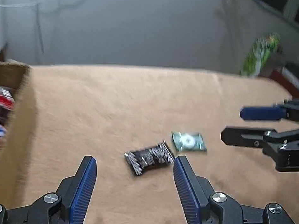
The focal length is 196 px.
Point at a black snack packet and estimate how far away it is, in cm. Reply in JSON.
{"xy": [149, 158], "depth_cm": 20.5}
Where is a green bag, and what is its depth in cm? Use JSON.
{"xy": [260, 54], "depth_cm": 78.4}
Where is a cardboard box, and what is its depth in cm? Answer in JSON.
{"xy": [11, 121], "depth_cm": 13.5}
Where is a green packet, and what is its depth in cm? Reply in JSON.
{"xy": [189, 142], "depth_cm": 23.6}
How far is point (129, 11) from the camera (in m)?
0.629
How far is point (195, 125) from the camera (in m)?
0.266
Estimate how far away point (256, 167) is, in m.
0.229
